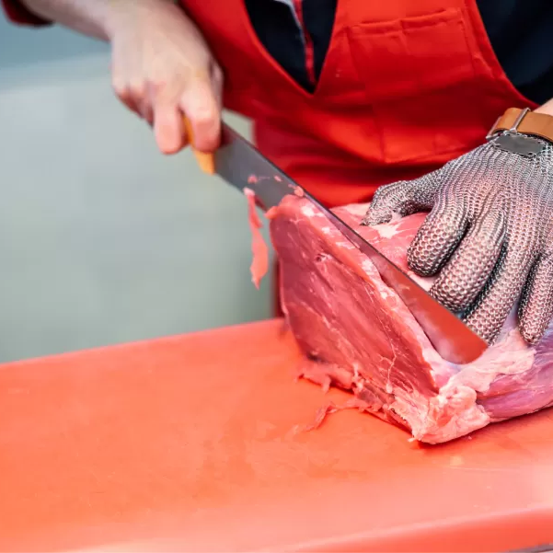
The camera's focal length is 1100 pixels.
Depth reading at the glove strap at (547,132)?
The depth is 0.944 m.

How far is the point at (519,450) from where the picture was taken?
The point at (519,450) sits about 0.874 m away.

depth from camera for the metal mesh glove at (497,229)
Approximately 0.867 m.

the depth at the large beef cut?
I'd estimate 0.885 m.

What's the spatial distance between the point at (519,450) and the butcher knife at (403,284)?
About 0.160 m, straight-line.

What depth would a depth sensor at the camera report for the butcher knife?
About 0.889 m.

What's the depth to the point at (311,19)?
That's 1.062 m.

